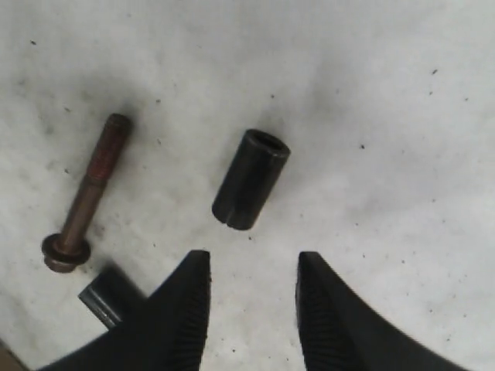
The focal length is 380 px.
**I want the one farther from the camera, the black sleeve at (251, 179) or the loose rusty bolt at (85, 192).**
loose rusty bolt

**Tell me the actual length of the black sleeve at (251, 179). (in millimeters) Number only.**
37

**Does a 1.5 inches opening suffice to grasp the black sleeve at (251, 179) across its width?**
yep

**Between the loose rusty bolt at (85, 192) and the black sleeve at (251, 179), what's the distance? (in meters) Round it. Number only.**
0.07

